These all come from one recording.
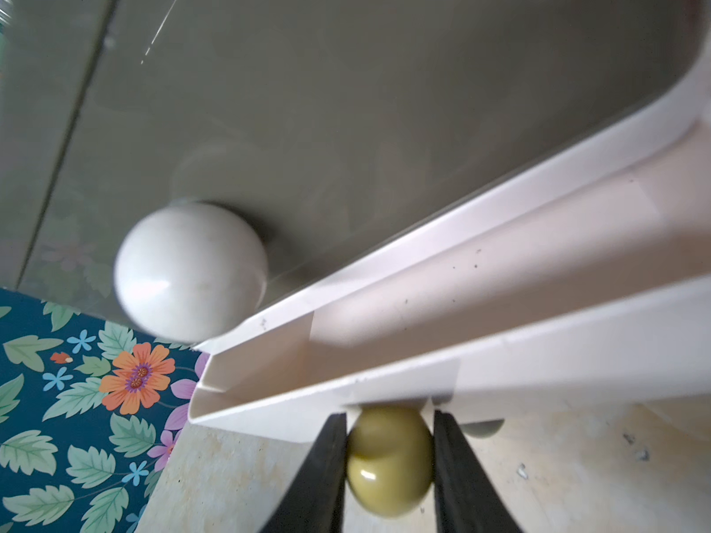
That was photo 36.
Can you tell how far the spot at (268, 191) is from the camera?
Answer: approximately 64 millimeters
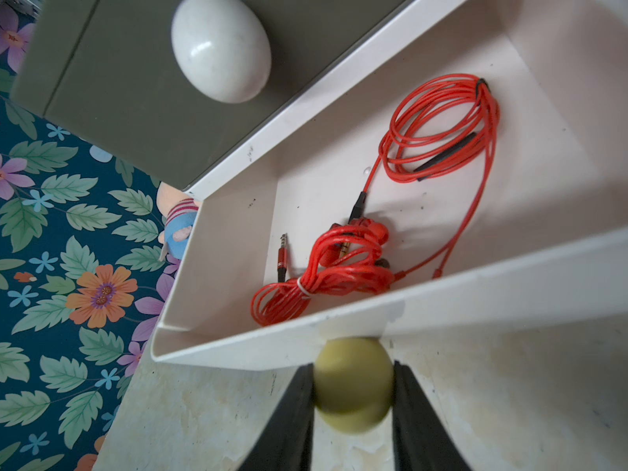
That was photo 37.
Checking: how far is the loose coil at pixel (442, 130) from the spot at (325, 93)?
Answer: approximately 74 millimeters
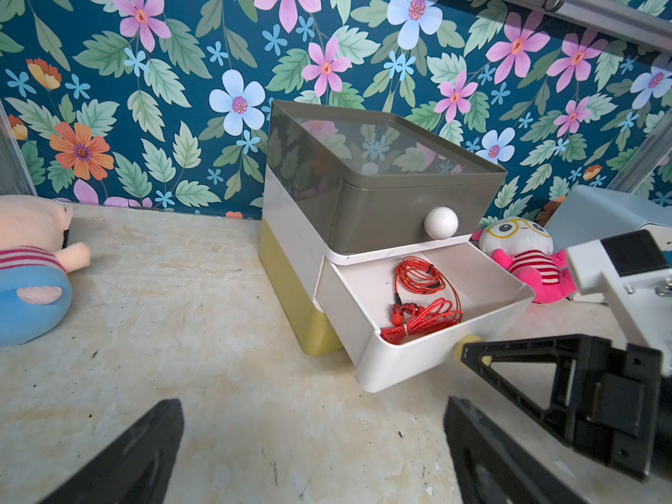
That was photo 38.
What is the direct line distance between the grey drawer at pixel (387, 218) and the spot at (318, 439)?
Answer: approximately 205 millimeters
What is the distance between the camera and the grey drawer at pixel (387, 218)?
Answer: approximately 246 millimeters
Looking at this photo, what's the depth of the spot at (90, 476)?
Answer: approximately 63 millimeters
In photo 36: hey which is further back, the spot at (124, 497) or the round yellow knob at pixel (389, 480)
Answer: the spot at (124, 497)
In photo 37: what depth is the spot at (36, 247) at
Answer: approximately 494 millimeters
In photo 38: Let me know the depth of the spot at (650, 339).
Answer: approximately 179 millimeters
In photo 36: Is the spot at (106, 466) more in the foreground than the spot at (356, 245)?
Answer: no
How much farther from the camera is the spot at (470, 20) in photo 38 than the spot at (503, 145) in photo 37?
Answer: 345 millimeters
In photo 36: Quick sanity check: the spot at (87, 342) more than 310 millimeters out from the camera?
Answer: yes
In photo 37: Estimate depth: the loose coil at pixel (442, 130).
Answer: approximately 139 millimeters
